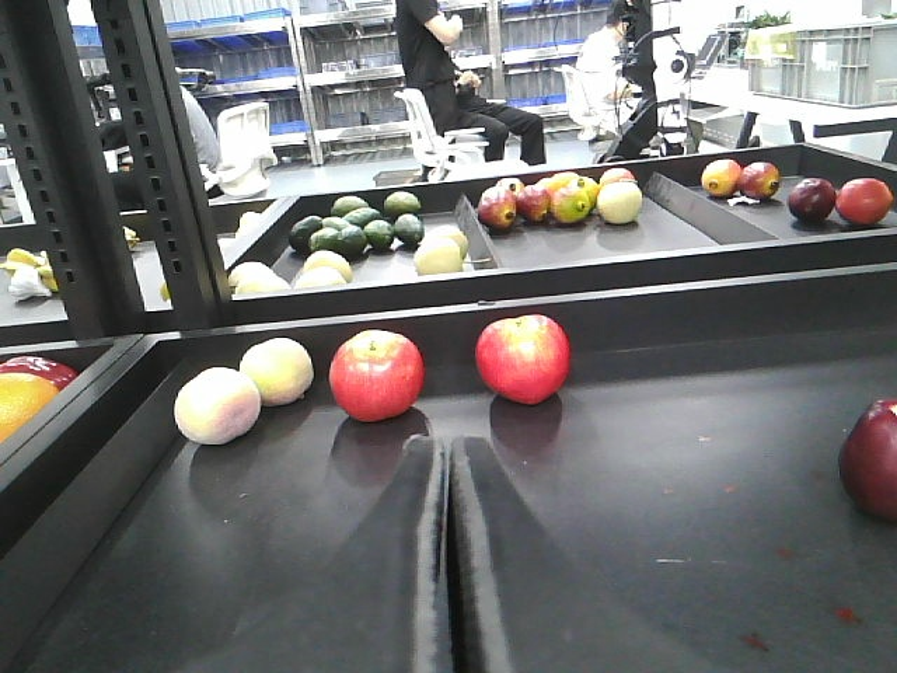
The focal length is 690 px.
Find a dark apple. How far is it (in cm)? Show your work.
Position in the image: (522, 351)
Opposite edges: (475, 359), (569, 359)
Span in pixels = 569 − 475 = 94 px
True span ≈ 9.6 cm
Distance = focal length × true span / span in pixels = 690 × 9.6 / 94 = 70.5 cm
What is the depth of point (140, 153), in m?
0.774
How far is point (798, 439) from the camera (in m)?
0.610
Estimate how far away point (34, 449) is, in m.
0.604
